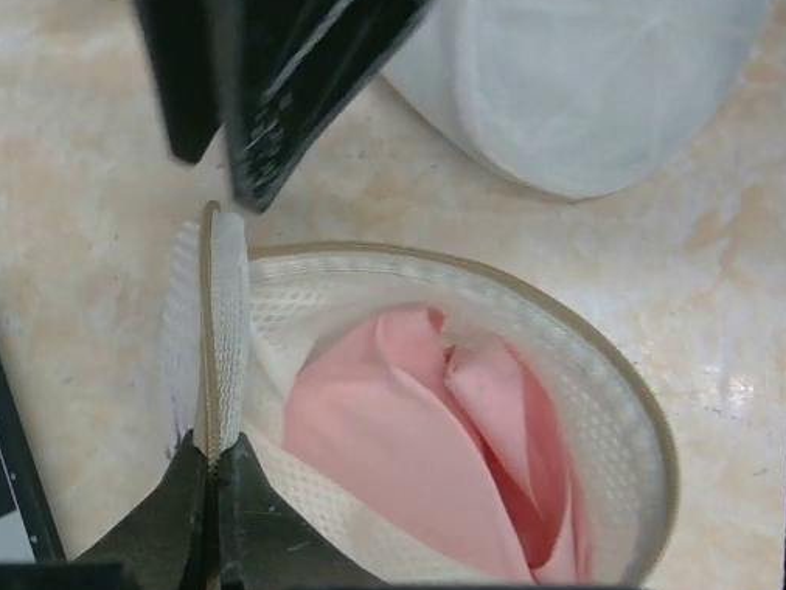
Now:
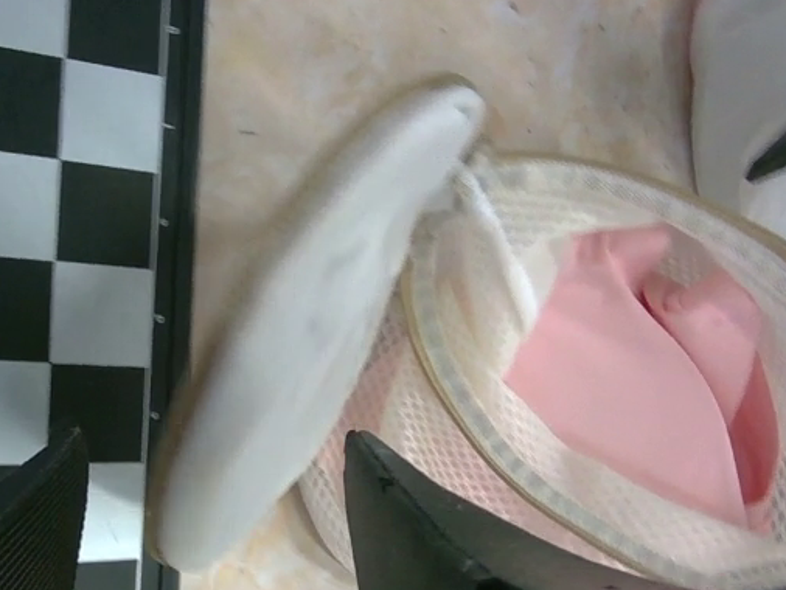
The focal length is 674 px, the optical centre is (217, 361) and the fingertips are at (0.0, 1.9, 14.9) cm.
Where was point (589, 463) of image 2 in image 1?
[369, 517]
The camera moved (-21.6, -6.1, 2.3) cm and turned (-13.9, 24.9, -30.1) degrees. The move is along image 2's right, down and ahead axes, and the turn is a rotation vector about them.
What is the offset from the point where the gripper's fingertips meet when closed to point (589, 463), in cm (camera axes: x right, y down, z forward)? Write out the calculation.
In image 1: (369, 517)
Lens distortion: small
With the camera's turn undone = (369, 517) rotated by (13.9, -24.9, 30.1) degrees = (28, 334)
Disparity in x = 28 - 589 = -561 px
Pixels from centre = 28 - 217 = -189 px
Depth = (focal length * move right - pixels from centre * move ahead) / disparity = (674 * (-21.6) - (-189) * 2.3) / (-561) = (-14558.4 - (-434.7)) / (-561) = -14123.7 / (-561) = 25.2 cm
Right of the camera ≈ 14.0 cm
Down from the camera ≈ 3.9 cm
From the fingertips = (right, down, depth) - fingertips = (14.0, 3.9, 25.2) - (0.0, 1.9, 14.9) = (14.0, 2.0, 10.3) cm
If I closed now, would that point be between the fingertips? no
